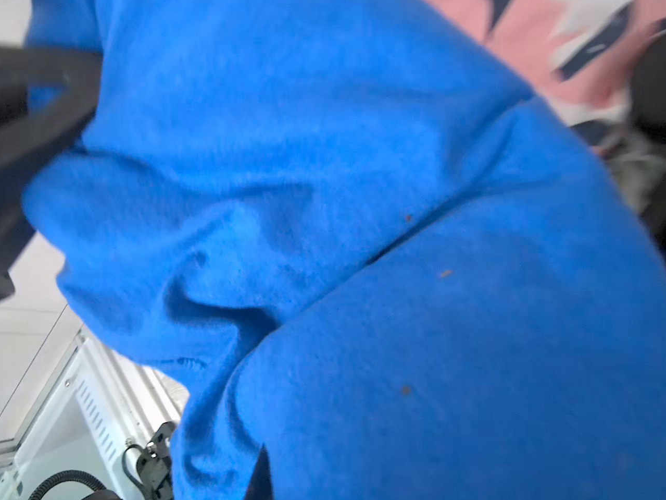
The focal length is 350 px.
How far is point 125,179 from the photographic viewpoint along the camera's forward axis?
0.308 ft

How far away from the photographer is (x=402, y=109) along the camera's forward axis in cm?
7.5

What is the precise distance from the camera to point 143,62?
9.2cm

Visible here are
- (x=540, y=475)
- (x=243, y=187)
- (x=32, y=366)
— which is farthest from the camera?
(x=32, y=366)

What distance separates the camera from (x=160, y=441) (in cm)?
38.2

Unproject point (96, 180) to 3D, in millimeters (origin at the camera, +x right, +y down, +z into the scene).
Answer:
(-69, -19, 95)

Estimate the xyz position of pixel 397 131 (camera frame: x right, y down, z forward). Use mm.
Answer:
(13, -23, 76)

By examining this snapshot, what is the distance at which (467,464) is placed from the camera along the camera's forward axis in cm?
6.5

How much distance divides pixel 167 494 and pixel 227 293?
39.4 centimetres

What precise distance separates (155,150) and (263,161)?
33mm

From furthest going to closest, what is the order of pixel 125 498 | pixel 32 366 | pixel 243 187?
pixel 32 366
pixel 125 498
pixel 243 187

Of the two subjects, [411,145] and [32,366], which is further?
[32,366]

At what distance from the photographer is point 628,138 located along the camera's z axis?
24.0 cm

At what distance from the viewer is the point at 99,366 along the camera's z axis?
459 mm

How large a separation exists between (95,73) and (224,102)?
0.06 meters

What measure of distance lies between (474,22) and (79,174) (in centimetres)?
33.2

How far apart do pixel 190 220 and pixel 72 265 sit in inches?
1.71

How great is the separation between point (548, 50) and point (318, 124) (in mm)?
296

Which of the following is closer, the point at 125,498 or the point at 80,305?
the point at 80,305

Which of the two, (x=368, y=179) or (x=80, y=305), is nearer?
(x=368, y=179)

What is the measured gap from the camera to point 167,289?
0.299 ft

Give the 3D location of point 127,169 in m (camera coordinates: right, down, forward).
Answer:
(-0.059, -0.022, 0.095)

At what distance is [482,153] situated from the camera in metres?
0.07
